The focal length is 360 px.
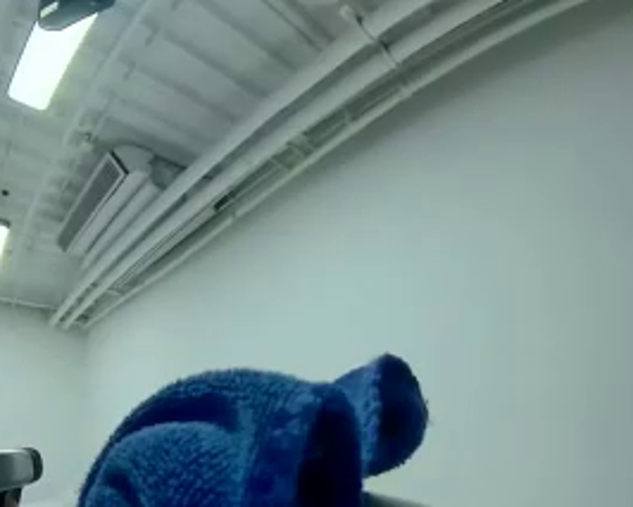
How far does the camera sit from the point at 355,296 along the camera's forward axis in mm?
1601

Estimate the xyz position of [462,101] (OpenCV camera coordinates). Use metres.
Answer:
(0.644, -0.671, 1.518)

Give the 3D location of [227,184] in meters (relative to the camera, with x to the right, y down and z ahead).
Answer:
(-0.483, -0.386, 1.937)

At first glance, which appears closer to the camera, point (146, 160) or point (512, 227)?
point (512, 227)

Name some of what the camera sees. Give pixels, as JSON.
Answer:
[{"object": "cloth", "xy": [246, 462]}]

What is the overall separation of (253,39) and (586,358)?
6.086 ft

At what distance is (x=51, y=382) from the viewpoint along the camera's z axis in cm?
335.7

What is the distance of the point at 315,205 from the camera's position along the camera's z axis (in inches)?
75.59

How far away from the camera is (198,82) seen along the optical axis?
1.772 m

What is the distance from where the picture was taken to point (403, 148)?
5.453 feet

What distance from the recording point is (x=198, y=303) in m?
2.370

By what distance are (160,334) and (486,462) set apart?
241.3 centimetres

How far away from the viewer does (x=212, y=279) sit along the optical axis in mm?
2334

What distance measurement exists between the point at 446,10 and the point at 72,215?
2547 millimetres

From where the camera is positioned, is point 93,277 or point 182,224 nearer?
point 182,224

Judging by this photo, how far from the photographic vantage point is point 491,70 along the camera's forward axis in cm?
146.4

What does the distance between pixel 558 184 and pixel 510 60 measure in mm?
623

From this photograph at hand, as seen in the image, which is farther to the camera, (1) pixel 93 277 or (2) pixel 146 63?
(1) pixel 93 277
